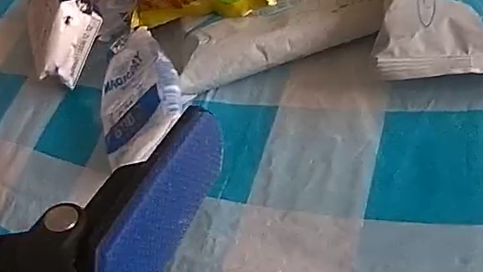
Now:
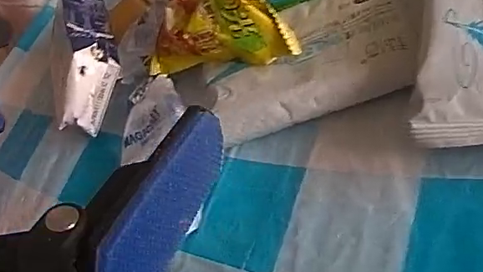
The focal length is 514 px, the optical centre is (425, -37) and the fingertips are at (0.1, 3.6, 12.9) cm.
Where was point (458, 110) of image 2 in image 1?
[419, 46]
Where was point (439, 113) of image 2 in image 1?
[402, 49]
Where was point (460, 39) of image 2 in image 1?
out of view
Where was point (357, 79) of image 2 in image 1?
[328, 25]
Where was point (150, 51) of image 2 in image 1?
[131, 7]
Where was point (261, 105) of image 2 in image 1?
[238, 48]
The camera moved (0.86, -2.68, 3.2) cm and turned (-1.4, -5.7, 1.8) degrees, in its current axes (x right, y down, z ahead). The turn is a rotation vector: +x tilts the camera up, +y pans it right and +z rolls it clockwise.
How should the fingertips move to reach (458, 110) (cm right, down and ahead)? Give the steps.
In image 1: (419, 46)
Lens distortion: small
With the camera's turn undone = (419, 46) rotated by (1.4, 5.7, -1.8) degrees = (473, 33)
Disparity in y = 33 - 110 = -77 px
Pixels from centre = 33 - (-37) = 70 px
Depth = (focal length · move down - pixels from centre · move ahead) / disparity = (514 · (-2.68) - 70 · 3.2) / (-77) = (-1377.52 - 224) / (-77) = -1601.52 / (-77) = 20.8 cm
Right of the camera ≈ 1.4 cm
Down from the camera ≈ 6.1 cm
Offset = (right, down, depth) - fingertips = (1.4, 6.1, 20.8) - (0.1, 3.6, 12.9) = (1.3, 2.5, 7.9) cm
Between the fingers? no
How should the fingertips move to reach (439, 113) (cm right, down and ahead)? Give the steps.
In image 1: (402, 49)
Lens distortion: small
With the camera's turn undone = (402, 49) rotated by (1.4, 5.7, -1.8) degrees = (456, 36)
Disparity in y = 36 - 113 = -77 px
Pixels from centre = 36 - (-37) = 73 px
Depth = (focal length · move down - pixels from centre · move ahead) / disparity = (514 · (-2.68) - 73 · 3.2) / (-77) = (-1377.52 - 233.6) / (-77) = -1611.12 / (-77) = 20.9 cm
Right of the camera ≈ 0.6 cm
Down from the camera ≈ 6.3 cm
Offset = (right, down, depth) - fingertips = (0.6, 6.3, 20.9) - (0.1, 3.6, 12.9) = (0.5, 2.7, 8.0) cm
Between the fingers? no
